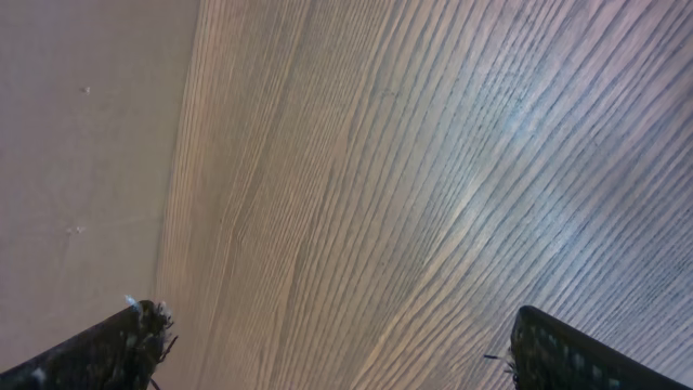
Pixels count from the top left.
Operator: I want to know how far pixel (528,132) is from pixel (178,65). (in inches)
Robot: 16.1 inches
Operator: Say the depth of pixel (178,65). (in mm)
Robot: 439 millimeters
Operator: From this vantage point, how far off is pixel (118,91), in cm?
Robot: 40.6 centimeters
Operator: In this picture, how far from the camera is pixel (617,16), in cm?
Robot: 20.1 centimeters
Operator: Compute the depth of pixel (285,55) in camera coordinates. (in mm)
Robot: 351 millimeters
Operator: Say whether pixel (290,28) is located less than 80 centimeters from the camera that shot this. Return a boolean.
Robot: True
